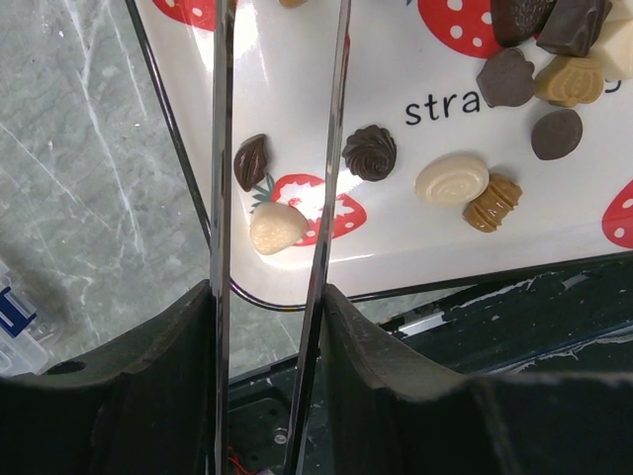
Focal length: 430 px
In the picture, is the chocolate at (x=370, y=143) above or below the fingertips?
above

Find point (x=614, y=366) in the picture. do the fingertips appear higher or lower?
higher

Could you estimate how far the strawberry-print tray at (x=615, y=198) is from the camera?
about 24.0 centimetres

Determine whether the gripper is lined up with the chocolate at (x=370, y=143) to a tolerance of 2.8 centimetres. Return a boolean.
false

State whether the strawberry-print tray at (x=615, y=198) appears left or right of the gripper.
right

